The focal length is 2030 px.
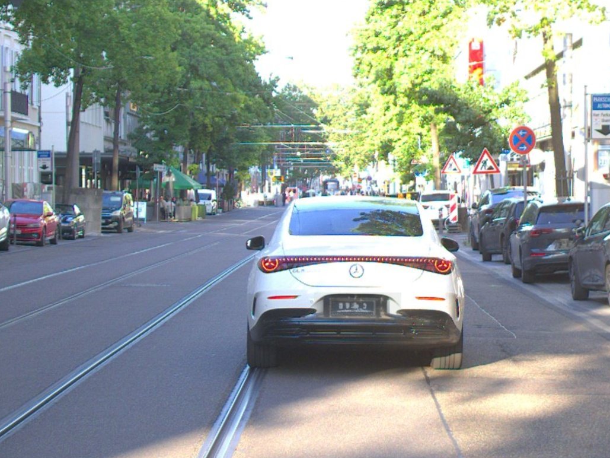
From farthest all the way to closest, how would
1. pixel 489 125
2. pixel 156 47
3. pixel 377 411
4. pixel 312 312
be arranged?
pixel 156 47
pixel 489 125
pixel 312 312
pixel 377 411

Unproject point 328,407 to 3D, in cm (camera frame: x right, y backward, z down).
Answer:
(17, -1422, 124)

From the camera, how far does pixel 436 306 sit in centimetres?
1595

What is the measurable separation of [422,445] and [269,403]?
2630 millimetres

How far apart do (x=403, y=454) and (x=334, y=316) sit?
4.03 metres

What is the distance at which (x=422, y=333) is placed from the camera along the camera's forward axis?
52.1 ft

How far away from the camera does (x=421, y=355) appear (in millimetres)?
16345

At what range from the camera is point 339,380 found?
16158 mm

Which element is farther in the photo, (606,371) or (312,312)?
(606,371)

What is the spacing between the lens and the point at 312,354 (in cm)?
1650

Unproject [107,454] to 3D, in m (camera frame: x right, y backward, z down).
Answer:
(-1.12, -11.55, 1.27)

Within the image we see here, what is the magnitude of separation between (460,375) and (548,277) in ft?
59.3

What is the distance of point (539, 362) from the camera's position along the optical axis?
1825 centimetres

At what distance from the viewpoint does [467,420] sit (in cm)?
1352

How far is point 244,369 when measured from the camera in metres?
17.1

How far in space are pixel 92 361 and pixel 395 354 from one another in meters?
3.04

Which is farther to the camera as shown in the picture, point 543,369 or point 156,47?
point 156,47

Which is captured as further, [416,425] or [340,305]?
[340,305]

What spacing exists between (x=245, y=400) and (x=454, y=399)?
157 cm

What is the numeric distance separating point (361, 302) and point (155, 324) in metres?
7.42

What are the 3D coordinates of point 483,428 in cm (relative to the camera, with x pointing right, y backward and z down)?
(115, -1308, 127)

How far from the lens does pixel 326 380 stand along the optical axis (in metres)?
16.2

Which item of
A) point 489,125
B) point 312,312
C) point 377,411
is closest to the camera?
point 377,411
